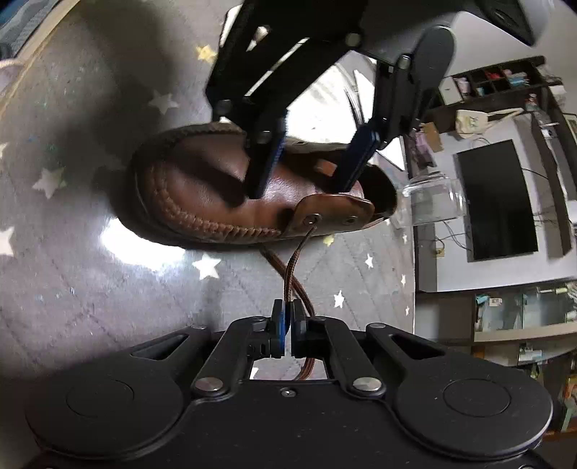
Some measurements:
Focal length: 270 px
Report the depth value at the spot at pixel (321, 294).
0.242 metres

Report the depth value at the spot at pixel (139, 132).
0.133 metres

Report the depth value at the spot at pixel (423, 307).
2.054 metres

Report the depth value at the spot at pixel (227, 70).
0.078 metres

